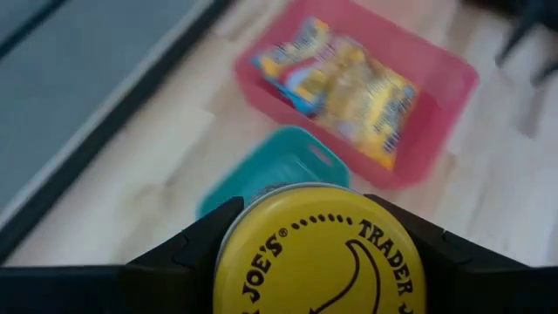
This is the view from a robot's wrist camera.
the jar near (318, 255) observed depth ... 6.2 cm
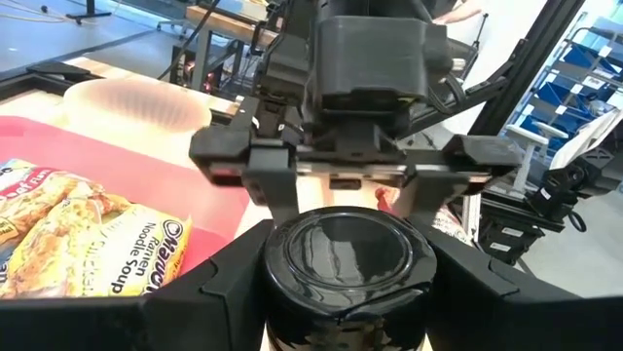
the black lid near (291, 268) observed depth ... 7.6 cm
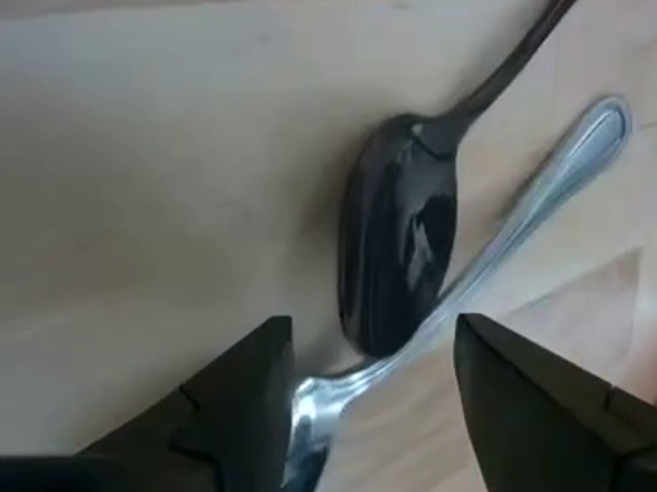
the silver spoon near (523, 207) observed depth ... 15.3 cm
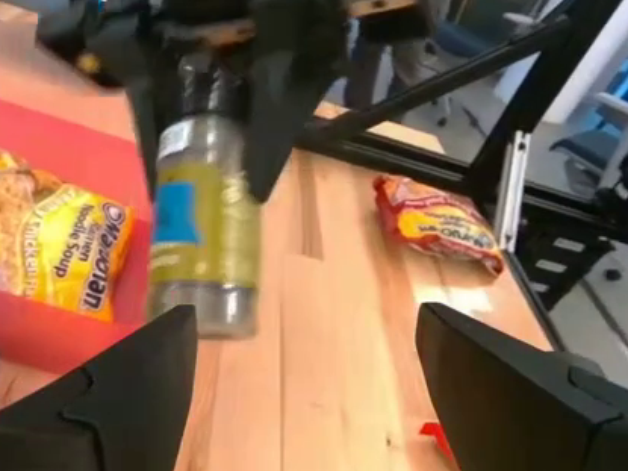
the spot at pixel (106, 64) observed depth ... 21.2 cm
